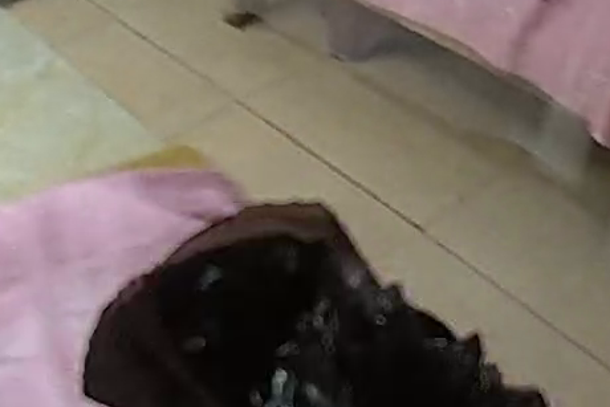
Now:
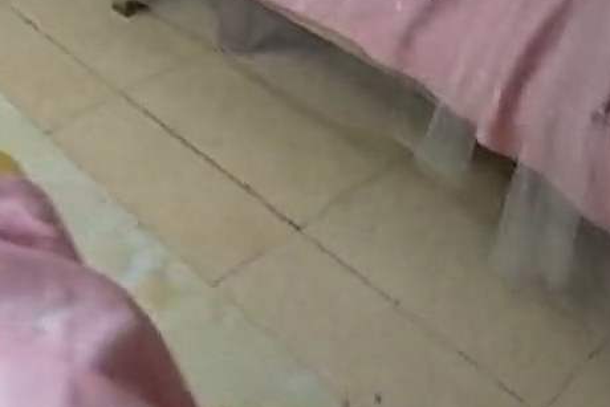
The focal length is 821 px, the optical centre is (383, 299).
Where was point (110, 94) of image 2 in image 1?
[229, 104]
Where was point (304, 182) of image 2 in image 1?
[424, 184]
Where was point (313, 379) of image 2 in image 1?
hidden
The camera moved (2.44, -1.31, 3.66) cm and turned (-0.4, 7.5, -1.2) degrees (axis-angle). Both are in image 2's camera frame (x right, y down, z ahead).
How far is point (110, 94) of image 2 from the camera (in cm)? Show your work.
Same point in image 1: (229, 104)
Lens distortion: too large to triangulate
Depth by eye: about 153.0 cm
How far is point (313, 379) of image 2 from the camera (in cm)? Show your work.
Same point in image 1: hidden, so can't triangulate
Depth by eye: about 118.2 cm
